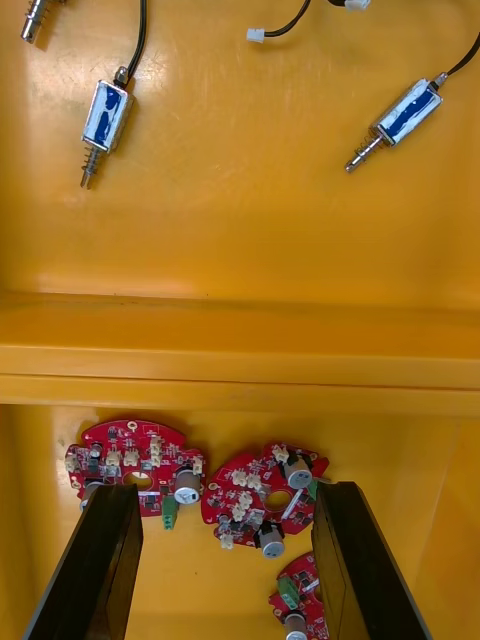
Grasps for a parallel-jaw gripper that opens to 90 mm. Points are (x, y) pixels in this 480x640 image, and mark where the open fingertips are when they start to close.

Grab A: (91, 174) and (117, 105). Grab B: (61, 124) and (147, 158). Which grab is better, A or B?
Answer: B

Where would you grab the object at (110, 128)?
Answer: [[70, 123], [137, 157]]

